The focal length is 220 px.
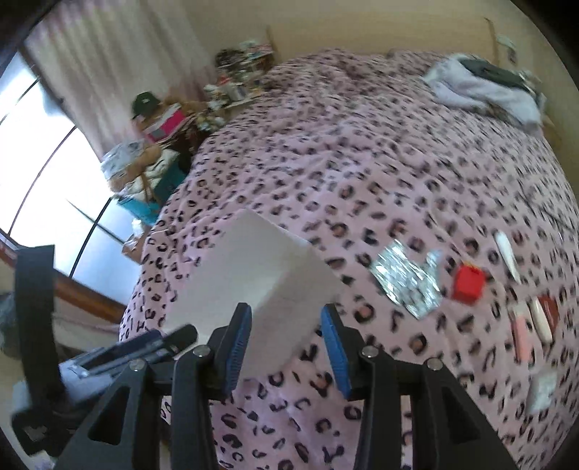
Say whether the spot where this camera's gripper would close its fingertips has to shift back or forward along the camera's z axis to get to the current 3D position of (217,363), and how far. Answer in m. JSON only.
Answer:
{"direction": "back", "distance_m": 0.051}

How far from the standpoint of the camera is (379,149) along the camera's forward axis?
490 millimetres

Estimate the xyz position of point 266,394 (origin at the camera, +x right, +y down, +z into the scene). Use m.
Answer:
(-0.035, 0.267, 0.347)

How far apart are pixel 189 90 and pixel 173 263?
152.9cm

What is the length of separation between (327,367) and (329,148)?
0.557m

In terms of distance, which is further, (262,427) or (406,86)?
(406,86)

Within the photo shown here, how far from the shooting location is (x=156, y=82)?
1.041 m

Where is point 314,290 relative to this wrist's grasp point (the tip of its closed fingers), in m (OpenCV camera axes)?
(0.037, 0.015, 0.151)

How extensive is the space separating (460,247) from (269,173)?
531mm

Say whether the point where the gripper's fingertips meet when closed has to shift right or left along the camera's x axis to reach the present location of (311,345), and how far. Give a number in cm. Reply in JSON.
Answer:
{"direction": "right", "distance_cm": 4.4}

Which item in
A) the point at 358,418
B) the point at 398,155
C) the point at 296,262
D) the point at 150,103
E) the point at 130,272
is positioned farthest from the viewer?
the point at 130,272

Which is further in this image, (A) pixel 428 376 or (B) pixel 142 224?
(B) pixel 142 224

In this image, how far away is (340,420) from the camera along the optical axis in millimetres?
277

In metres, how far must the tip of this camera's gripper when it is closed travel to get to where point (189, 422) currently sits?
0.089

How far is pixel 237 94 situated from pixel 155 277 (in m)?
1.490

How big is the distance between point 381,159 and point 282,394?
54.8 cm

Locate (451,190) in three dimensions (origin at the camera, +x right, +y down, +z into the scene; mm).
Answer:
(367, -132, 380)

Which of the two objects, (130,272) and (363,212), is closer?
(363,212)

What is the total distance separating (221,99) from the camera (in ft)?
4.591

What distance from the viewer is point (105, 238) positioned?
3.714 ft

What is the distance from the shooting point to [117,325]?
1068mm

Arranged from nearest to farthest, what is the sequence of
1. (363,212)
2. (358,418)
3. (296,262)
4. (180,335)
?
(180,335) → (296,262) → (358,418) → (363,212)

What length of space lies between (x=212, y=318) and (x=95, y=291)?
151.6cm

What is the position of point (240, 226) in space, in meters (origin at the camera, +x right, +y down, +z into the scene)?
(-0.053, -0.028, 0.258)

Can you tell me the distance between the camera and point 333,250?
41.8 centimetres

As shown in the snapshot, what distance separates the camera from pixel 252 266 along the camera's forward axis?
0.226 m

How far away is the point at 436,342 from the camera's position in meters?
0.271
